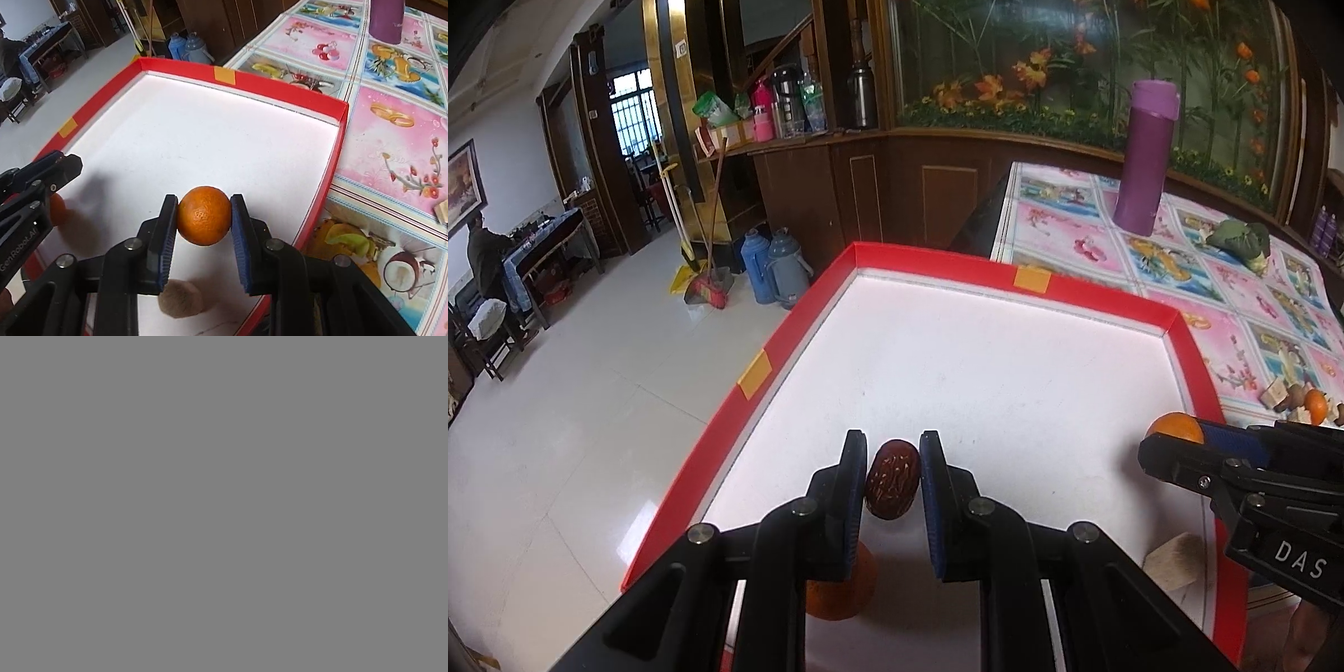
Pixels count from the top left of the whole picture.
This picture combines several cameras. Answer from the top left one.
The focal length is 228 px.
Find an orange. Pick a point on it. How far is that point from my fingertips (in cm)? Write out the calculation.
Where the fingertips would meet: pixel (203, 207), depth ~ 12.9 cm
Orange: pixel (203, 220), depth ~ 10.6 cm
Ahead = object depth - fingertip depth = 10.6 - 12.9 = -2.3 cm
Right of the fingertips ~ 0.0 cm
Down from the fingertips ~ 0.0 cm
Distance = sqrt(ahead**2 + right**2 + down**2) = sqrt((-2.3)**2 + 0.0**2 + 0.0**2) = 2.3 cm
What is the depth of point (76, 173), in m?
0.161
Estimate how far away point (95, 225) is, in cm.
16.9
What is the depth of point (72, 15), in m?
2.933
